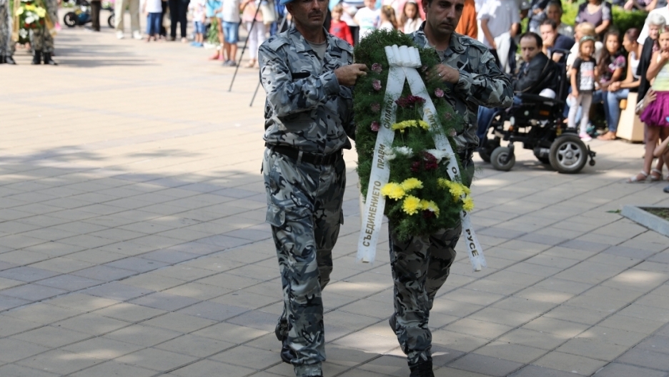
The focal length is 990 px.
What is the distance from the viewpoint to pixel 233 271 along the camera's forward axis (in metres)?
6.73

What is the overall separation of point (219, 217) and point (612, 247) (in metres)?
3.18

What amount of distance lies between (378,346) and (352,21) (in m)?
13.7

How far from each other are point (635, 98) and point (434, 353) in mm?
8613

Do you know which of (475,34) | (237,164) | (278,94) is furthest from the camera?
(475,34)

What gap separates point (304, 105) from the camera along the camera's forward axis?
4.43m

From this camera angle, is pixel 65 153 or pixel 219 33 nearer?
pixel 65 153

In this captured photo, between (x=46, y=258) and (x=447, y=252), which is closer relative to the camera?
(x=447, y=252)

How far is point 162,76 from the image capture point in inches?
690

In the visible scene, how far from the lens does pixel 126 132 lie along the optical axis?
11.9 m

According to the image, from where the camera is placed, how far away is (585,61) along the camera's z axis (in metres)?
12.9

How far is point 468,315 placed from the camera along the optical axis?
234 inches

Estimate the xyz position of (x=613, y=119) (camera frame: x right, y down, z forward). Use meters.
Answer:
(3.74, -0.92, 13.25)

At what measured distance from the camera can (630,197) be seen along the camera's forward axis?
31.6ft

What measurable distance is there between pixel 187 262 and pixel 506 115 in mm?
5210

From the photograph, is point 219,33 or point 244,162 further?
point 219,33

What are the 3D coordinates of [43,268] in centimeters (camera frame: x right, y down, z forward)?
(-194, 53, 661)

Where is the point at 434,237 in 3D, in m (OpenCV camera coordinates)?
(0.49, 0.24, 4.86)

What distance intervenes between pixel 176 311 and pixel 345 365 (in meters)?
1.25

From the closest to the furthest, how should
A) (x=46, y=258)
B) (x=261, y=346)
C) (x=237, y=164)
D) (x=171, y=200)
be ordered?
(x=261, y=346)
(x=46, y=258)
(x=171, y=200)
(x=237, y=164)

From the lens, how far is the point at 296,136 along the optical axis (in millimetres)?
4595

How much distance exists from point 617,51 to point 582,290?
8.08 m

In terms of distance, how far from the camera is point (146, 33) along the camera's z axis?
86.0 ft
